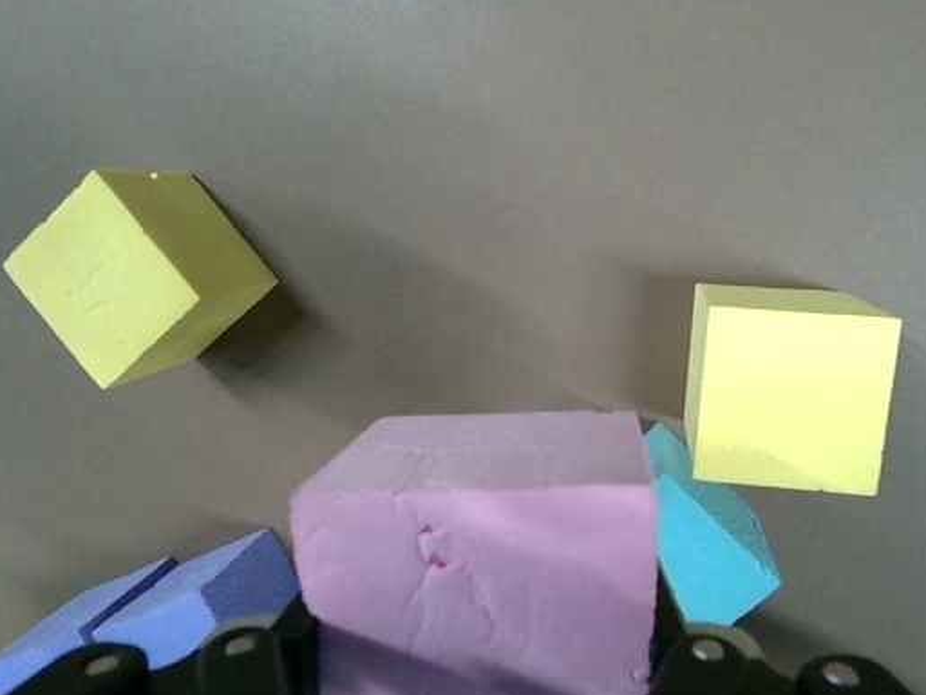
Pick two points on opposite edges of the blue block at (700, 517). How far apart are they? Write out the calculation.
True size: about 7.8 cm
Opposite edges: (668, 430), (738, 618)
Size in pixels = sqrt((738 - 668)^2 + (618 - 430)^2) = 201 px
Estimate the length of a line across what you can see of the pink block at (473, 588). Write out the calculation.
True size: about 6.0 cm
Opposite edges: (302, 588), (653, 588)
Size in pixels = 653 - 302 = 351 px
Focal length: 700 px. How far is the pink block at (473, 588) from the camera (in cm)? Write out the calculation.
Distance = focal length * true size / size in pixels = 700 * 6.0 / 351 = 12.0 cm
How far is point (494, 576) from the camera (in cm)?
11.5
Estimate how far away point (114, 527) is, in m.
0.354
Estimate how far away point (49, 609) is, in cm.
37.0
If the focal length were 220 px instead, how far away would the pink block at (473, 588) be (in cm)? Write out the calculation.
Distance = focal length * true size / size in pixels = 220 * 6.0 / 351 = 3.8 cm
